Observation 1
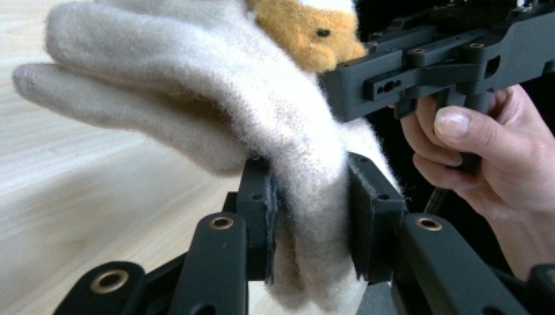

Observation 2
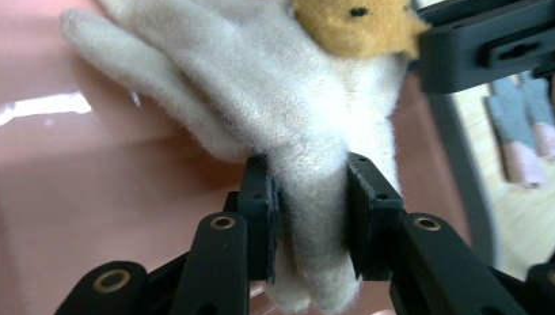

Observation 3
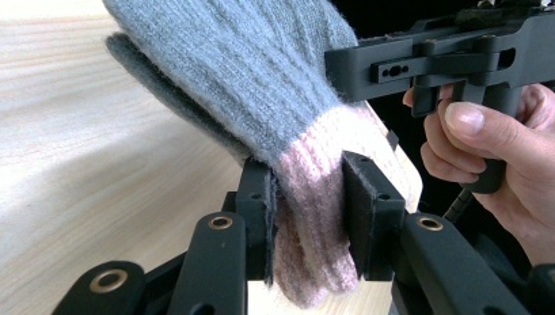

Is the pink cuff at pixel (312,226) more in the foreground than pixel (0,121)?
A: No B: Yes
B: Yes
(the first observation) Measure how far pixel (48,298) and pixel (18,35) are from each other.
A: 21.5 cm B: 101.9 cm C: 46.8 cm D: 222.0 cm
A: 21.5 cm
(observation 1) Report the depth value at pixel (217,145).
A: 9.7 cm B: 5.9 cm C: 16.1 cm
A: 9.7 cm
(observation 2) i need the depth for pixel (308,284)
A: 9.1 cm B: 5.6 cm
A: 9.1 cm
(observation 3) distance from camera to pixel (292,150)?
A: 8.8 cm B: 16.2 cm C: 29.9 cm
A: 8.8 cm
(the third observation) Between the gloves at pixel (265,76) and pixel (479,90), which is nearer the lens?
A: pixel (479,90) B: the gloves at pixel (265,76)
B: the gloves at pixel (265,76)
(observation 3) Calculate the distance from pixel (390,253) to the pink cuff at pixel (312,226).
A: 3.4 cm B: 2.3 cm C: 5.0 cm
B: 2.3 cm
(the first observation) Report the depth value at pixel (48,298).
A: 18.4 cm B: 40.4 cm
A: 18.4 cm
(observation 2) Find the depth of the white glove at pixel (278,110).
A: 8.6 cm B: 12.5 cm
A: 8.6 cm
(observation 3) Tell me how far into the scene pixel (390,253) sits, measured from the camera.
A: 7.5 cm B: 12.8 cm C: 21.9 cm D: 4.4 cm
A: 7.5 cm
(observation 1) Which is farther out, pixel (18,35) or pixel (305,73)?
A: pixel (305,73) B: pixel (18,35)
B: pixel (18,35)
